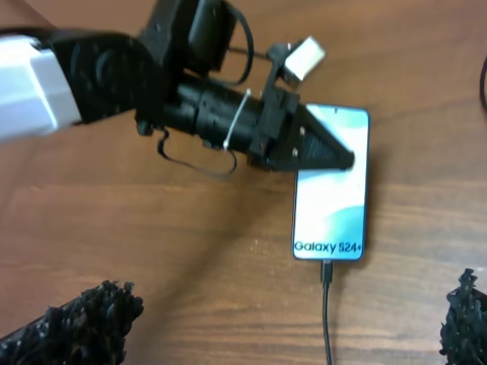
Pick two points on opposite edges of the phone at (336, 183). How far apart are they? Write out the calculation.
True size ≈ 7.1 cm
Opposite edges: (296, 181), (366, 185)
Size in the image = √((366 - 296)² + (185 - 181)²) = 70 px
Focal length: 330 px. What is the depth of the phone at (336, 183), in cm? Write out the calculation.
Distance = focal length · true size / size in the image = 330 · 7.1 / 70 = 33.5 cm
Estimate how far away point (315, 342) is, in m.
0.351
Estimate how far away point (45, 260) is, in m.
0.615
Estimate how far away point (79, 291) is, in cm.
53.9
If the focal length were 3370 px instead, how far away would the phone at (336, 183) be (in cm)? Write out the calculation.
Distance = focal length · true size / size in the image = 3370 · 7.1 / 70 = 341.8 cm
